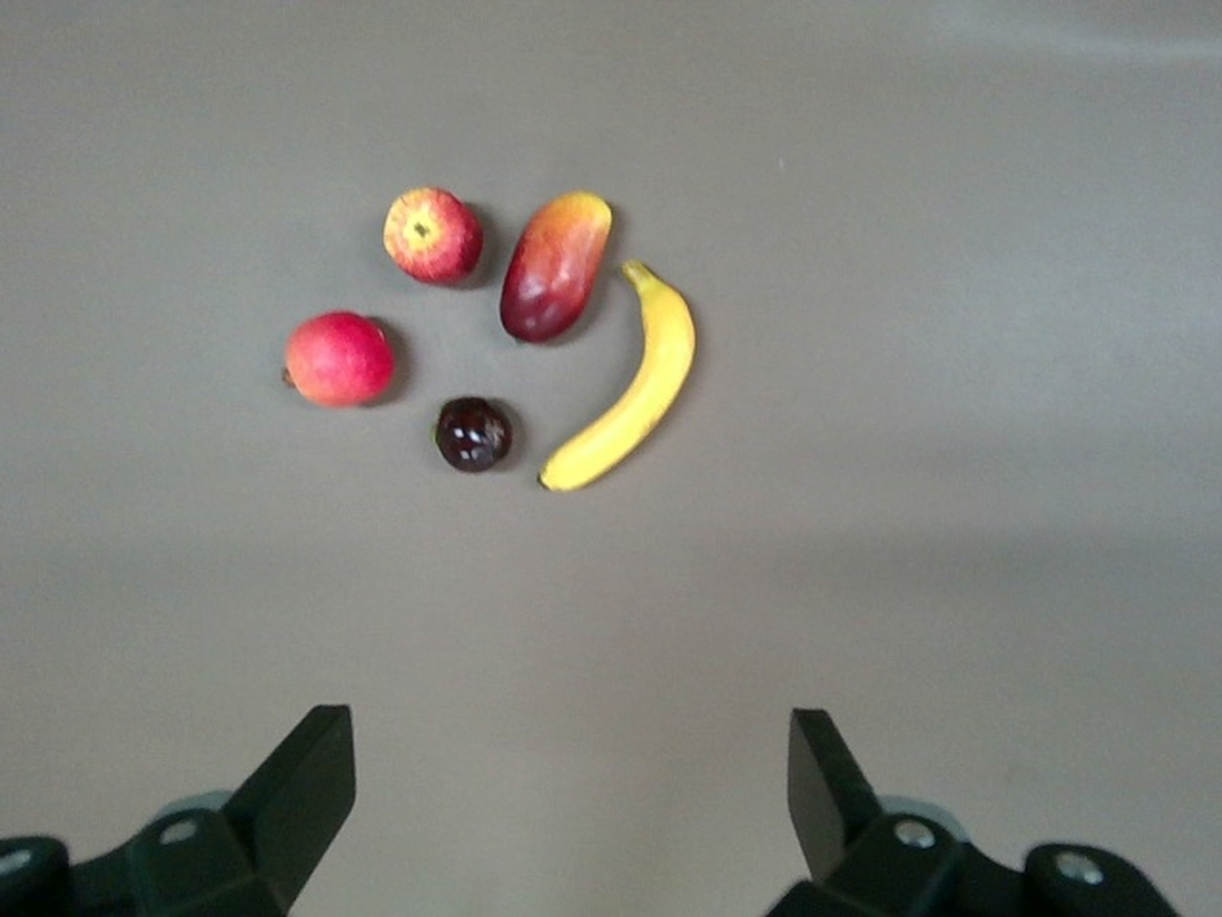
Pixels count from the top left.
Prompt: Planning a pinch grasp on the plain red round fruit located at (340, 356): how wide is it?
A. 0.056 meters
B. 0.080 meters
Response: B

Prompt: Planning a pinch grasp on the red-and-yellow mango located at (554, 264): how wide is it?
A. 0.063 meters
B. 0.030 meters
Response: A

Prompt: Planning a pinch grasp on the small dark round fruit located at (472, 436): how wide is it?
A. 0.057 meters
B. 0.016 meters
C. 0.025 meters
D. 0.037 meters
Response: A

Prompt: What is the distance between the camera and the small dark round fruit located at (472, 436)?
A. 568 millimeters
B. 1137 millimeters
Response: A

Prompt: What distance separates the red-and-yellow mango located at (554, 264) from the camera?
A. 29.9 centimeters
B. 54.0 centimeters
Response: B

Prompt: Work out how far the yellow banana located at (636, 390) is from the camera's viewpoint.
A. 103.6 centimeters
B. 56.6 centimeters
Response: B

